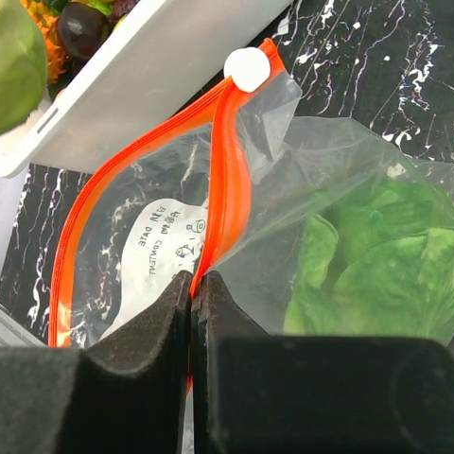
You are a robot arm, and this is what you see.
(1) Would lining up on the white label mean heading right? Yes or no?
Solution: No.
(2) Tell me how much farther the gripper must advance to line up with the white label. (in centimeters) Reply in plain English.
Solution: Something like 2.9cm.
